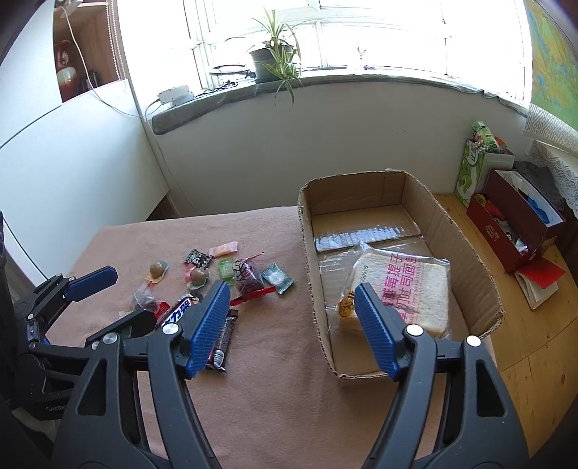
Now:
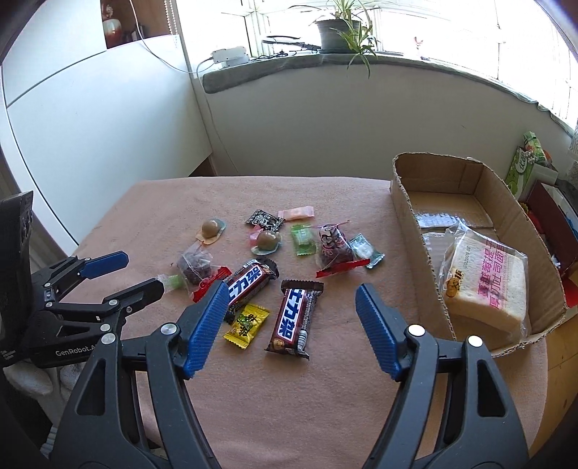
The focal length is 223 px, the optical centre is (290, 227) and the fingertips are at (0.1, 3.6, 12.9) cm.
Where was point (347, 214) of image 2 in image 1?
[266, 245]
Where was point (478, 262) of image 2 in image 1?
[383, 278]
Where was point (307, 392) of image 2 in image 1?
[229, 400]
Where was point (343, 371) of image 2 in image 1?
[256, 383]
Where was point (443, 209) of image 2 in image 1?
[363, 225]
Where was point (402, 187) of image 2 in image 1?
[301, 215]
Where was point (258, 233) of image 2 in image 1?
[191, 271]
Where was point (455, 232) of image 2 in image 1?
[357, 252]
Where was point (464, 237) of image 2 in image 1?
[363, 256]
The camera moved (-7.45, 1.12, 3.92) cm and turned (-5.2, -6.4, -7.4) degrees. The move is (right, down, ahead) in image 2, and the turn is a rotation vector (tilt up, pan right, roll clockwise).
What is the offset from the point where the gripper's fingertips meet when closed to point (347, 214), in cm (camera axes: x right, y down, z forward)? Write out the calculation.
In image 1: (266, 245)
Lens distortion: small
Without the rotation = (266, 245) rotated by (5.2, 6.4, 7.4) degrees = (290, 223)
Shift in x = 290 - 347 = -57 px
Pixels from centre = 290 - 290 = 0 px
Depth = (focal length * move right - pixels from centre * move ahead) / shift = (223 * (-7.45) - 0 * 3.92) / (-57) = (-1661.35 - 0) / (-57) = -1661.35 / (-57) = 29.1 cm
Right of the camera: about 7.6 cm
Down from the camera: about -1.8 cm
From the fingertips = (right, down, depth) - fingertips = (7.6, -1.8, 29.1) - (0.1, 3.6, 12.9) = (7.5, -5.4, 16.2) cm
Between the fingers? no
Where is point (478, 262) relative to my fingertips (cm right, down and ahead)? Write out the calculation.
In image 1: (383, 278)
Lens distortion: too large to triangulate
Depth: about 14.8 cm
Right of the camera: about 17.2 cm
Down from the camera: about 3.1 cm
From the fingertips = (right, down, depth) - fingertips = (17.2, 3.1, 14.8) - (0.1, 3.6, 12.9) = (17.1, -0.5, 1.9) cm
Between the fingers? no
